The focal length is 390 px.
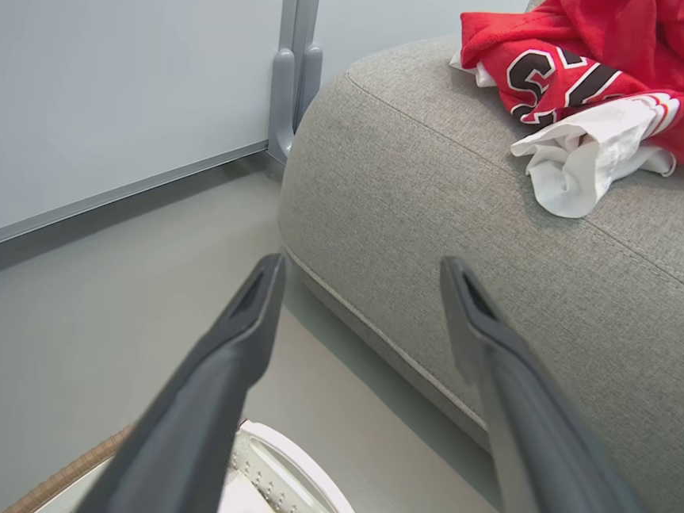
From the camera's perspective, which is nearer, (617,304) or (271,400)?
(617,304)

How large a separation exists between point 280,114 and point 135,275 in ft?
1.147

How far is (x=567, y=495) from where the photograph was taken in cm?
5.2

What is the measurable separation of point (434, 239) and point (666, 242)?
0.517ft

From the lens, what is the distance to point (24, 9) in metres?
0.343

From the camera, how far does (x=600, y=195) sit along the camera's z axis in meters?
0.248

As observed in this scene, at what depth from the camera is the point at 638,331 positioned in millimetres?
251

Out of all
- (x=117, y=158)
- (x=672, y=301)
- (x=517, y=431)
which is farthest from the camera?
(x=117, y=158)

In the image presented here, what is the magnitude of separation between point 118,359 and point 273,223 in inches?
12.26

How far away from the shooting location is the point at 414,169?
0.317 metres

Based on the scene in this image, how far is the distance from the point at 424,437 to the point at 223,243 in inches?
15.68

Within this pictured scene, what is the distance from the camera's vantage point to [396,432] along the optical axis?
468 mm

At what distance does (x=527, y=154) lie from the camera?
28.8 centimetres

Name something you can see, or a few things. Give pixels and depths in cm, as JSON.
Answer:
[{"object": "clothing", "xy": [651, 46], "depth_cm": 23.9}]

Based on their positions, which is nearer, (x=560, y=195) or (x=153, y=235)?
(x=560, y=195)

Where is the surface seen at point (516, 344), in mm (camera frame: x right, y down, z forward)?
(35, 17, 76)

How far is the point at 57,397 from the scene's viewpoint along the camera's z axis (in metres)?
0.411

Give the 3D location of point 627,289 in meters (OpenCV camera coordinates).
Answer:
(0.193, 0.023, 0.253)
